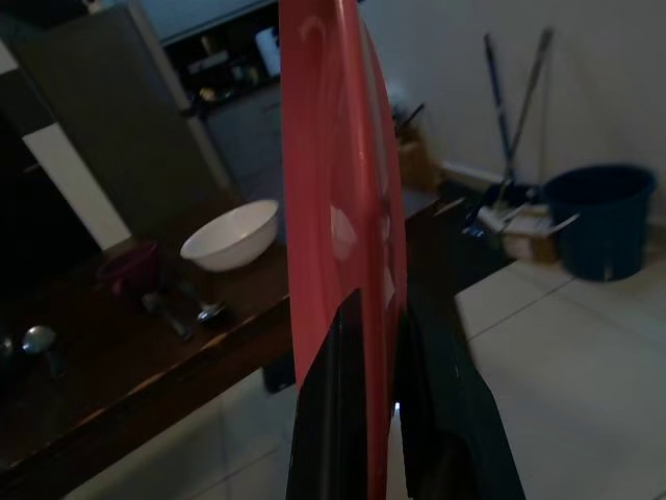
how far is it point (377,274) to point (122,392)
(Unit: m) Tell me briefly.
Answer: Approximately 0.455 m.
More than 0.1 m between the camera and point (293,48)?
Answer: Yes.
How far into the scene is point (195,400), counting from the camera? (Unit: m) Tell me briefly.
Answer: Approximately 0.469 m.
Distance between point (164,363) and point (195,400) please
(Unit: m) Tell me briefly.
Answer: That's roughly 0.055 m.
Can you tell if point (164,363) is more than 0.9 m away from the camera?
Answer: No.
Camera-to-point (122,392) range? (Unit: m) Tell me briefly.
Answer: It's roughly 0.438 m from the lens.
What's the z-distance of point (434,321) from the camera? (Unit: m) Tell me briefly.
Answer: Approximately 0.085 m.
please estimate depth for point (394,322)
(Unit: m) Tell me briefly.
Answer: Somewhere near 0.080 m.
